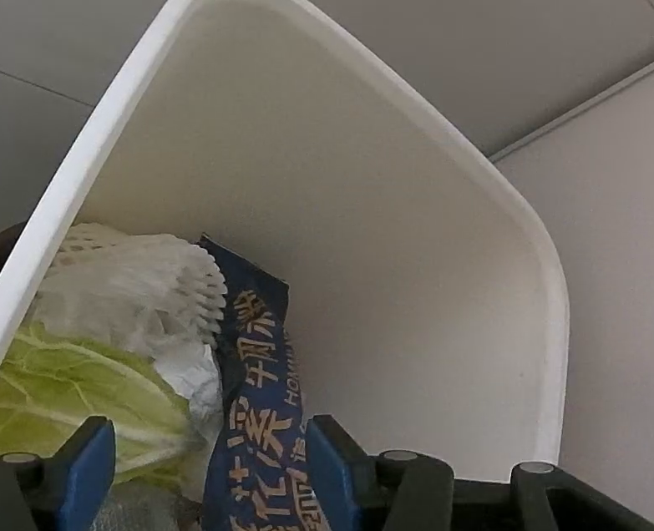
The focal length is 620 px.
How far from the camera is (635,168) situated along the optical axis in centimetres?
28.9

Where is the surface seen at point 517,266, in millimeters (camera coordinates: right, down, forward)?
(82, 0, 258)

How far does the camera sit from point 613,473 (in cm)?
25.2

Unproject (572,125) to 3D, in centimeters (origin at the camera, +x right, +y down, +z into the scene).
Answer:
(14.1, -7.8, 32.7)

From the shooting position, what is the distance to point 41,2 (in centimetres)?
27.0

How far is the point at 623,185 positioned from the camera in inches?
11.51

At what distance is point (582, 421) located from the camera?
0.28 m

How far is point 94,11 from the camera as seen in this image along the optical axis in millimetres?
279

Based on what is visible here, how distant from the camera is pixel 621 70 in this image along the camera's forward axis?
0.30 m

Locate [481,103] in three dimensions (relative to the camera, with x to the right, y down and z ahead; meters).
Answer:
(0.088, -0.089, 0.333)

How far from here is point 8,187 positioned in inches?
16.70

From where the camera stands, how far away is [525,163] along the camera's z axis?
13.67 inches

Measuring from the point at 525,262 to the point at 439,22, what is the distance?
0.401ft
